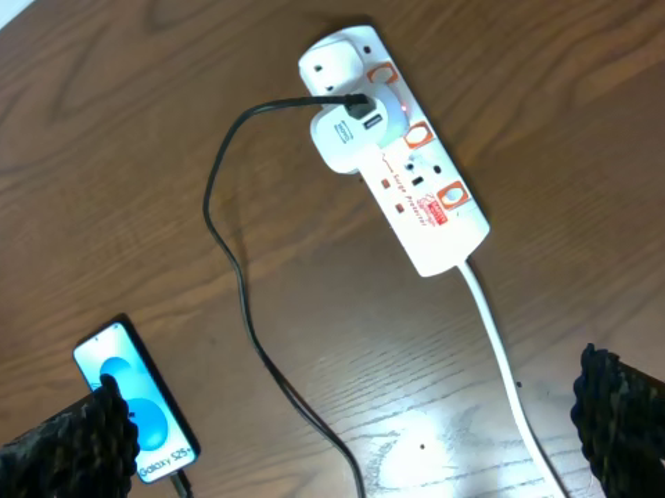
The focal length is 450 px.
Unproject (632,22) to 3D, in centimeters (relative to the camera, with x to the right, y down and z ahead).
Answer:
(22.2, -16.7, 32.5)

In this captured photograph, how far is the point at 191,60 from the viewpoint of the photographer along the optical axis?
0.411m

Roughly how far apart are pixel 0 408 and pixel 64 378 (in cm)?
9.8

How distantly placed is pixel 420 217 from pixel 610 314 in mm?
167

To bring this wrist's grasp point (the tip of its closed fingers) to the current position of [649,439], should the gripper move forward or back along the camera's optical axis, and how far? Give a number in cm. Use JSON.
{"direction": "back", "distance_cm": 2.2}

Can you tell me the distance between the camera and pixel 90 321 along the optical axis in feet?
1.516

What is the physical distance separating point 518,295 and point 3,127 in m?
0.531

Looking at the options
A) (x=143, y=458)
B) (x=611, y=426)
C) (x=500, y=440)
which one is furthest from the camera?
(x=143, y=458)

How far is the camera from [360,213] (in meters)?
0.386

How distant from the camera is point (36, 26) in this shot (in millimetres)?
447

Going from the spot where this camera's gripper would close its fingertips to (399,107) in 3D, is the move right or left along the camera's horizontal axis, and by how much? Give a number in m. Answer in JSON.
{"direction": "right", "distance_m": 0.047}

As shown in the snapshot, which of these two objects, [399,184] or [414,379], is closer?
[399,184]

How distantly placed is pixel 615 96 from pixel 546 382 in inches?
9.02

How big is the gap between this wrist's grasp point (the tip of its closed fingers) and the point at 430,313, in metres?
0.296

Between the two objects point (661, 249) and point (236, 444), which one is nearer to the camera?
point (661, 249)

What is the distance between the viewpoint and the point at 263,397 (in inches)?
16.65

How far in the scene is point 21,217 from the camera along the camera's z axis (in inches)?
18.57

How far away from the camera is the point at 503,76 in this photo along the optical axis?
349 millimetres

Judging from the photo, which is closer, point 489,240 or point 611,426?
point 611,426

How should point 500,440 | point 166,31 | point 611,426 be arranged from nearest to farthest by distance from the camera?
point 611,426 < point 500,440 < point 166,31

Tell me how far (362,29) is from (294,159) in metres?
0.119

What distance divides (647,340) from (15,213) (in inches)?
23.67

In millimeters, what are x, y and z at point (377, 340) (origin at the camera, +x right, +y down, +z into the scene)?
(39, 80, 392)

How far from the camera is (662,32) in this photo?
0.321m

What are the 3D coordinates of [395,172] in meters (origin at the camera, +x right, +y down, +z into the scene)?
(0.049, -0.060, 0.350)

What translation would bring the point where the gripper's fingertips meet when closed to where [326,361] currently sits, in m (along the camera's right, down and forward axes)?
(-0.006, 0.067, 0.310)

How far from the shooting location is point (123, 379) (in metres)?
0.448
